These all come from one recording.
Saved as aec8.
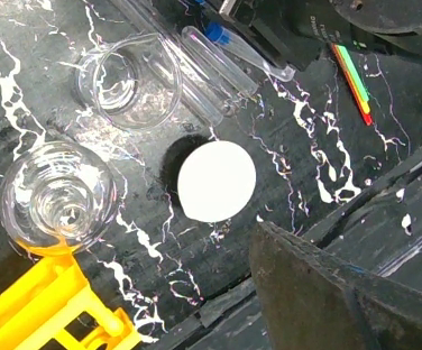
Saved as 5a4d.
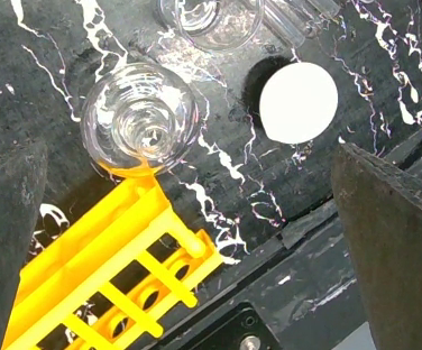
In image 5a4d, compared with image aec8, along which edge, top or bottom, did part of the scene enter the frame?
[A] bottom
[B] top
[A] bottom

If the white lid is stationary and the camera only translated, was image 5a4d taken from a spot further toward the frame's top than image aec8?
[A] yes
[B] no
[B] no

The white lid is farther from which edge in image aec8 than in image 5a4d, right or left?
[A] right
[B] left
[A] right

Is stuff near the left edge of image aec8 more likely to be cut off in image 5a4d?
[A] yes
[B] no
[B] no

